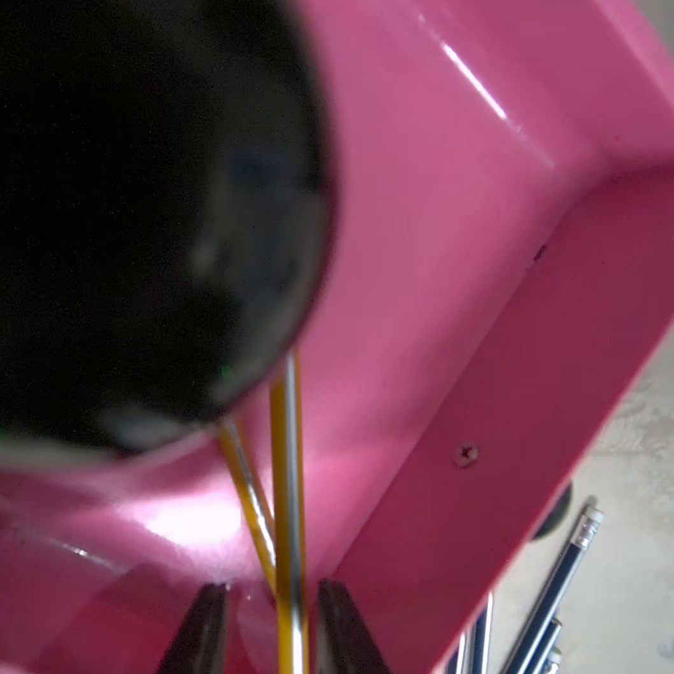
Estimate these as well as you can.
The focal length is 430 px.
What translation, sideways and vertical only, points the jaws at the yellow pencil at [297, 659] (inches)? Reply in plain English.
Answer:
0.2 in to the right and 0.7 in down, then it's aligned.
